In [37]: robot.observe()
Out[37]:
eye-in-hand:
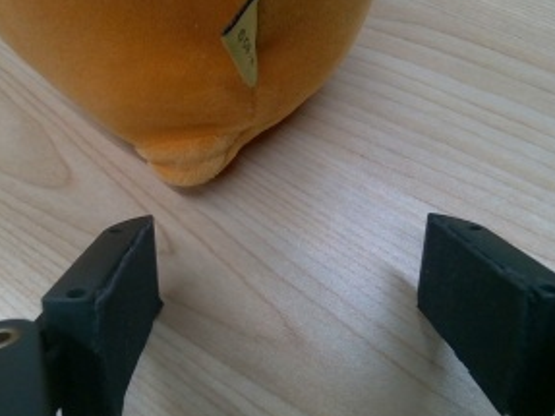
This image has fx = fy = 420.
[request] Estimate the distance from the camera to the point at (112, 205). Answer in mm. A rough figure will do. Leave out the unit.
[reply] 118
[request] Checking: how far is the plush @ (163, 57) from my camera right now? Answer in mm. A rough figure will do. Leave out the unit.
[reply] 81
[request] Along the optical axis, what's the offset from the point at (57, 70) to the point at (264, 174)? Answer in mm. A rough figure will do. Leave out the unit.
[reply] 38
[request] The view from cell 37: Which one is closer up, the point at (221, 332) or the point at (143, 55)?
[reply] point at (143, 55)
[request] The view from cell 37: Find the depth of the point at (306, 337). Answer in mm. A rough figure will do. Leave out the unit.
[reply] 102
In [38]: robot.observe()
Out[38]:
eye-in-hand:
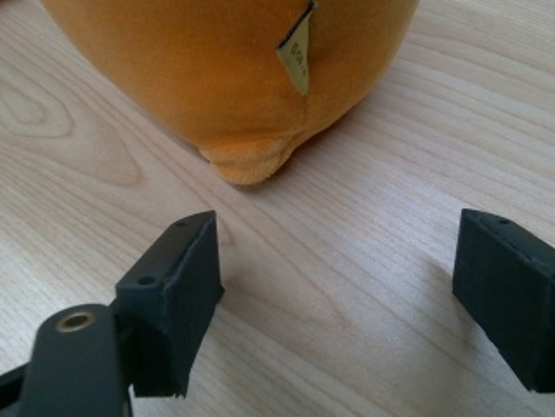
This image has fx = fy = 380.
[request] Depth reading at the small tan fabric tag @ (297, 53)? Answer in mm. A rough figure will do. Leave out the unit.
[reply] 77
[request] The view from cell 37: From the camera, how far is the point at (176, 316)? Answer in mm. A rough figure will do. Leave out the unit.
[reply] 103
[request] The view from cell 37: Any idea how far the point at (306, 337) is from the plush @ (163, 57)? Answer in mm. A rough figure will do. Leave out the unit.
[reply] 71
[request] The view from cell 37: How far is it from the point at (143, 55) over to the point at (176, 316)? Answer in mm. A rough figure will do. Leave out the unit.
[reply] 61
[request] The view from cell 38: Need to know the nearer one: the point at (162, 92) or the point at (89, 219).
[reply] point at (162, 92)
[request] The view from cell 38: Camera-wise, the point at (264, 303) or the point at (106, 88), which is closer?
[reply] point at (264, 303)
